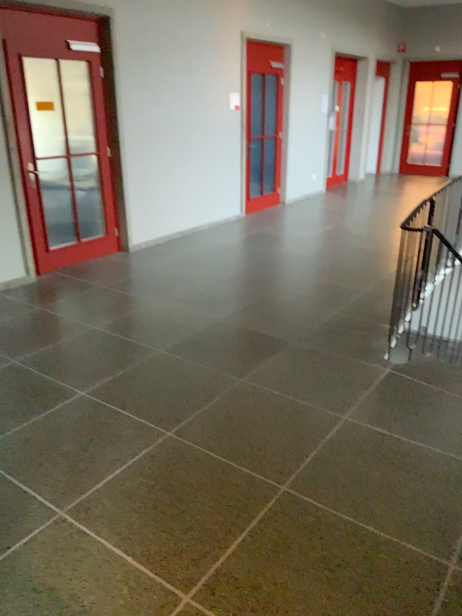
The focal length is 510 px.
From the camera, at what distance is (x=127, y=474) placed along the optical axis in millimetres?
2379

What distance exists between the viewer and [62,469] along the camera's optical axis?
2404mm

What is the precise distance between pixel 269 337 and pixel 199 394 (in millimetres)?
909

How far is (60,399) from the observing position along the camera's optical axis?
2.98 m

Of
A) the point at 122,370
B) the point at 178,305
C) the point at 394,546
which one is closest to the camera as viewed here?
the point at 394,546

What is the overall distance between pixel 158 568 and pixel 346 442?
44.9 inches

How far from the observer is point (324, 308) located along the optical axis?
4.28 metres

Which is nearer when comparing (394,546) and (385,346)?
(394,546)

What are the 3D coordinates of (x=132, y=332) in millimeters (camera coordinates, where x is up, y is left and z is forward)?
(-231, 733, 3842)

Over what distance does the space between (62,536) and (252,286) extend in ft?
10.1

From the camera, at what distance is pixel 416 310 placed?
3.45 metres

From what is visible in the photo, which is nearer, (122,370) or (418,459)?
(418,459)

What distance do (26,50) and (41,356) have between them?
281 cm

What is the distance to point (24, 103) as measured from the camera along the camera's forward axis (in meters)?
4.50

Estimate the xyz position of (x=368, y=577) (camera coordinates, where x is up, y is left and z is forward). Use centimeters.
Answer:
(-100, -50, 186)

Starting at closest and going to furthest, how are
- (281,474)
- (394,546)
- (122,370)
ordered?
(394,546) < (281,474) < (122,370)

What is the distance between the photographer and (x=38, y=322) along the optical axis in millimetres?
3990

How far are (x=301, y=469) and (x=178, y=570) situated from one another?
76cm

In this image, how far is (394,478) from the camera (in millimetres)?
2357

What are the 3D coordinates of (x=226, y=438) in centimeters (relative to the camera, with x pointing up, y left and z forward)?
(-71, 2, 265)

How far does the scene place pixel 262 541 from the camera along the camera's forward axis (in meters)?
2.02

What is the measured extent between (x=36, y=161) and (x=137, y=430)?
10.4 ft

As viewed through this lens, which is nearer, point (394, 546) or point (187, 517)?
point (394, 546)
